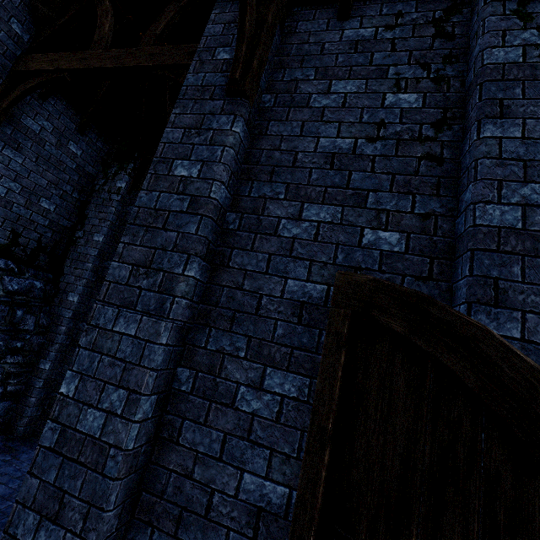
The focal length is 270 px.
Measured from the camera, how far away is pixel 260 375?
2.17 m

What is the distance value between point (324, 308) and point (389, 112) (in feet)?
6.69

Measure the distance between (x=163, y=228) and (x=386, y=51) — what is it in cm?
297

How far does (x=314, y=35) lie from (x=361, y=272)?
2.93 m

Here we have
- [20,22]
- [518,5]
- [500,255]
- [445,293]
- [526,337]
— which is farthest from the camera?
[20,22]

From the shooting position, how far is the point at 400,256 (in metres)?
2.22

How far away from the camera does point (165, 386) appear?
7.36ft

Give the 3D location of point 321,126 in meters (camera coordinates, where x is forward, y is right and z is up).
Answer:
(2.77, 0.52, 1.48)

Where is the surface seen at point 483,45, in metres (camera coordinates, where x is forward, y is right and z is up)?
(2.33, 1.85, 1.93)

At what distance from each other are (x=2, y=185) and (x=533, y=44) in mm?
8129

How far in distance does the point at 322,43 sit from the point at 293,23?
0.57 metres

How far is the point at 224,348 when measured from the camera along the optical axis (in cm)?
230

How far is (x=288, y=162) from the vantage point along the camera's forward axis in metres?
2.72

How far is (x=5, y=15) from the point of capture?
4789 millimetres

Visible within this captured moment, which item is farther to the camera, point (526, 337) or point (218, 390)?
point (218, 390)

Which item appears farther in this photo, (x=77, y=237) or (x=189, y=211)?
(x=77, y=237)

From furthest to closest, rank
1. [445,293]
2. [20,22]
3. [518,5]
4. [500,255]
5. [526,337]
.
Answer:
[20,22] > [518,5] > [445,293] > [500,255] > [526,337]

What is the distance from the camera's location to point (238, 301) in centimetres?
240

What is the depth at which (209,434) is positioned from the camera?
6.97ft

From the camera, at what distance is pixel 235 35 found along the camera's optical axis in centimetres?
303

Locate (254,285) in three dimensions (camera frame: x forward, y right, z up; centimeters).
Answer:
(241, -14, -14)

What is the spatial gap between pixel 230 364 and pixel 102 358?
1.03 metres

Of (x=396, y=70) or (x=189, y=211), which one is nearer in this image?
(x=189, y=211)
